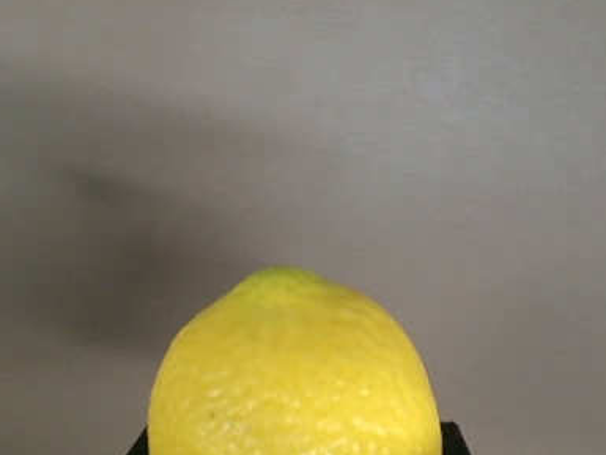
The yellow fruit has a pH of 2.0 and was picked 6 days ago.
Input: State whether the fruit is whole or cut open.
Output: whole, not cut
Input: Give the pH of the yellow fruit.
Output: pH 2.0
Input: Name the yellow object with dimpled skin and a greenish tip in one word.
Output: lemon
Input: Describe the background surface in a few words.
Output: plain grey surface
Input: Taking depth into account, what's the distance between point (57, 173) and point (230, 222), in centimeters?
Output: 8.8
